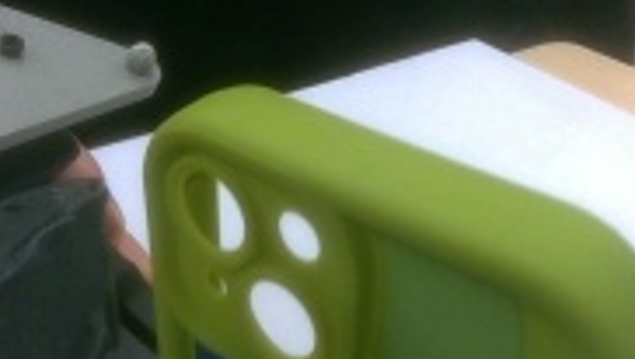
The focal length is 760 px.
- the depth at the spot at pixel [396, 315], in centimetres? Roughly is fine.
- About 8 cm.
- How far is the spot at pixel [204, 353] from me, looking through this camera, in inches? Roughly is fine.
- Maybe 4 in.
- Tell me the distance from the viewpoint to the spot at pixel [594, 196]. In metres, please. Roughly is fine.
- It's 0.41 m away.
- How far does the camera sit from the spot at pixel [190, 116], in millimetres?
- It's roughly 92 mm from the lens.
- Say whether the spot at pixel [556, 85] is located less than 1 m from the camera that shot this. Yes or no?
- Yes.
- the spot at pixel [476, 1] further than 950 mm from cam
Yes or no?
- Yes.
